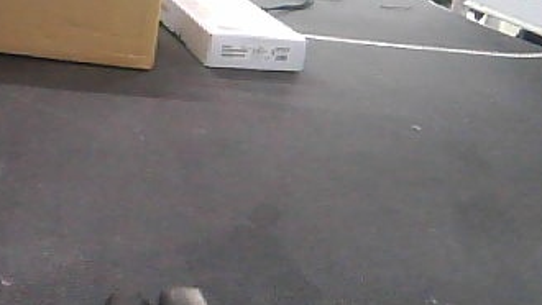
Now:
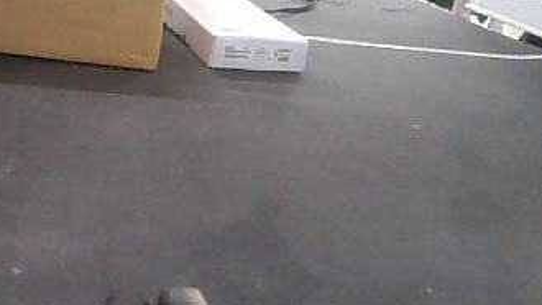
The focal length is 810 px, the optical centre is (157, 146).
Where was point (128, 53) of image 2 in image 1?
[124, 52]
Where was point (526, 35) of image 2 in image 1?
[524, 32]
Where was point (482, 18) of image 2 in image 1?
[478, 16]
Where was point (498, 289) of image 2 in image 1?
[504, 299]
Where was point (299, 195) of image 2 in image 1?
[299, 200]
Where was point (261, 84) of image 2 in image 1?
[259, 84]
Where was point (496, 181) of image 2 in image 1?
[499, 184]
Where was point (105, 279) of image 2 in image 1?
[99, 290]
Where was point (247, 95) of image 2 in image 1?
[244, 96]
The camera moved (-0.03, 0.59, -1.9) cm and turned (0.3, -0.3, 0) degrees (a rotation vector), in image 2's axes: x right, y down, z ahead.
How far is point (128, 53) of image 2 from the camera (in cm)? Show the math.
Match in image 1: (124, 52)
Lens distortion: small
Corrected for the turn = (124, 52) rotated by (-0.3, 0.3, 0) degrees = (128, 56)
Disparity in y = 56 - 53 = 3 px, too small to triangulate
Depth by eye ≈ 101.3 cm
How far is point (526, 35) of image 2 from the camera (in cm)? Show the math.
Match in image 1: (524, 32)
Lens distortion: small
Corrected for the turn = (524, 32) rotated by (-0.3, 0.3, 0) degrees = (529, 36)
Disparity in x = 529 - 526 = 3 px, too small to triangulate
Depth by eye ≈ 165.8 cm
